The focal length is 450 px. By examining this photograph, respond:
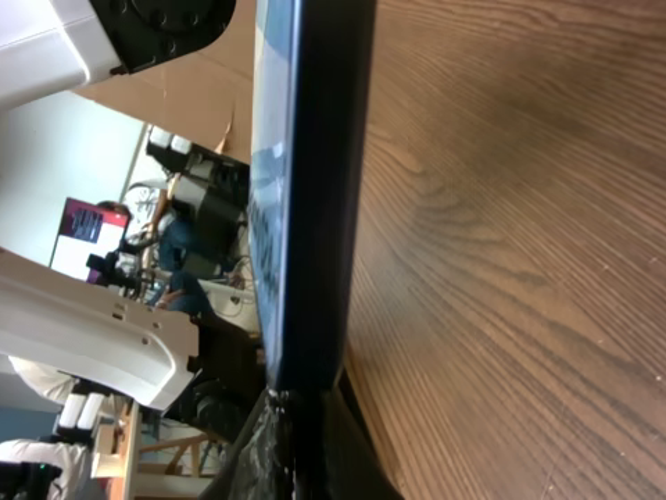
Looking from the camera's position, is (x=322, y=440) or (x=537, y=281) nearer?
(x=322, y=440)

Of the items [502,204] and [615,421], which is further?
[502,204]

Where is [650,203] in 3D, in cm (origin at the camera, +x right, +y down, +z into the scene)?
(17.1, -2.5, 24.8)

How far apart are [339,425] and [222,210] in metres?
3.58

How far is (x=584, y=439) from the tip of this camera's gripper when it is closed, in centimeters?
21.3

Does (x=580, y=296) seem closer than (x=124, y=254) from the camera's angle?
Yes

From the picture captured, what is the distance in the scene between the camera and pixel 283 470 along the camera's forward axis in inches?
2.43

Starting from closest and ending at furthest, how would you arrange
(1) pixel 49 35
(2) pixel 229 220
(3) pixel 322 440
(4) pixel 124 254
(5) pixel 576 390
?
(3) pixel 322 440, (1) pixel 49 35, (5) pixel 576 390, (4) pixel 124 254, (2) pixel 229 220

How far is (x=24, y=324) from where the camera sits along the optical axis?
280 mm

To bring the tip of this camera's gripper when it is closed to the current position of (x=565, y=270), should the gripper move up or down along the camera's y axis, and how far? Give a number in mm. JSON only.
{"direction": "up", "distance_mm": 22}

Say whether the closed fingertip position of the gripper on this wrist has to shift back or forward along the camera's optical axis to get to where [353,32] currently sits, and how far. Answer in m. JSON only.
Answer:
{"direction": "back", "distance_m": 0.054}

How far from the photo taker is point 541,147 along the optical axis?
32.4 centimetres

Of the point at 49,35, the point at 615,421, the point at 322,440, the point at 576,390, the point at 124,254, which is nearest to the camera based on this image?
the point at 322,440

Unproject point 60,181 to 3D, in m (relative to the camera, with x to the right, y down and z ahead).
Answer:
(-2.222, -0.561, 3.555)

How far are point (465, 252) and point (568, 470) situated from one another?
6.50 inches

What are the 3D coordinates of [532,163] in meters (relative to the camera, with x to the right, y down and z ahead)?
(0.143, -0.062, 0.327)

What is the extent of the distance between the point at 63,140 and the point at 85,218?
1.04m

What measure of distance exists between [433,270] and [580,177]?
13.7cm

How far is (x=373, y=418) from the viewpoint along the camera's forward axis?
40.1 centimetres

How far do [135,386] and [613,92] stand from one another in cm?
38.1

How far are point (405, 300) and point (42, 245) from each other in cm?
407.8

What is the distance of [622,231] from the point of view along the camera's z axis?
0.843ft

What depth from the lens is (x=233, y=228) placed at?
3.57 m

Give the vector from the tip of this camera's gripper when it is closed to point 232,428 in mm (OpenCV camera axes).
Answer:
(-76, 107, 258)

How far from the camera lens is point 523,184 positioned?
32.8 cm

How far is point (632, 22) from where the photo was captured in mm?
289

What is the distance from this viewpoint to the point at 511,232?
326 millimetres
